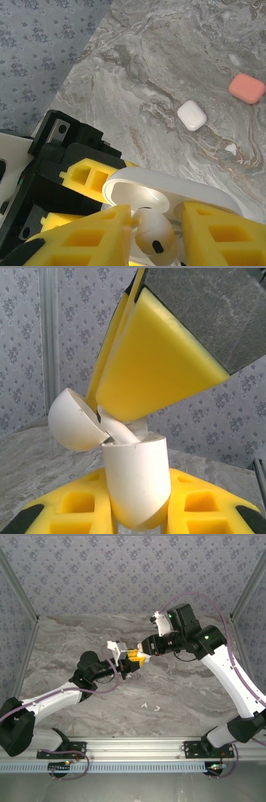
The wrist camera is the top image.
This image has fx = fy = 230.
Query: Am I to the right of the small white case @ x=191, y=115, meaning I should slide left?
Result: No.
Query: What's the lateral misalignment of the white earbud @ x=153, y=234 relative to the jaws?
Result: 0.1 centimetres left.
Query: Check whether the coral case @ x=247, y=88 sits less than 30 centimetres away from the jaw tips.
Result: No.
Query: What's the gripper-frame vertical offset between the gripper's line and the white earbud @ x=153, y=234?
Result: 0.1 centimetres down.
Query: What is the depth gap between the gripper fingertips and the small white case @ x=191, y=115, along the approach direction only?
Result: Approximately 33.3 centimetres.
